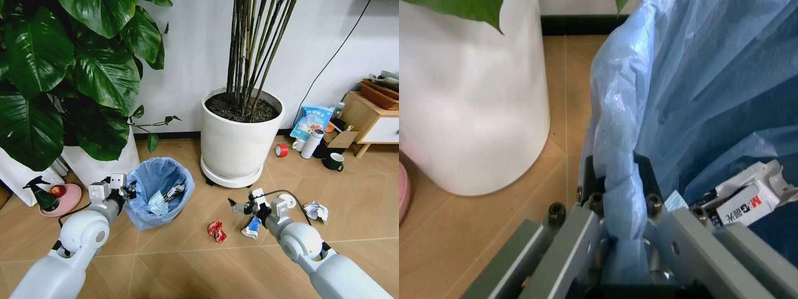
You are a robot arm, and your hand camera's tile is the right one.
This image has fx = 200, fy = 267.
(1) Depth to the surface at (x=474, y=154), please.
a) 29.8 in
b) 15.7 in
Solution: b
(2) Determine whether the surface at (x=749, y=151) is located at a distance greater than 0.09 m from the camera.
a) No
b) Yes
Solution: b
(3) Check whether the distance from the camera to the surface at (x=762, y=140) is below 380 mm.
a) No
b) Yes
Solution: b
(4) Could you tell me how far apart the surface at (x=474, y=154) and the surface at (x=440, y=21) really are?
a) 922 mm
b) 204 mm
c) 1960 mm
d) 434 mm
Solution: b
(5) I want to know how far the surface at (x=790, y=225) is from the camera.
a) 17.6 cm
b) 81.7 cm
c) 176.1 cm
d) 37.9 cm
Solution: a
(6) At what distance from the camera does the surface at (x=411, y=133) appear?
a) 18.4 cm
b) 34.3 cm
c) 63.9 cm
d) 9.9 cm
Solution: b
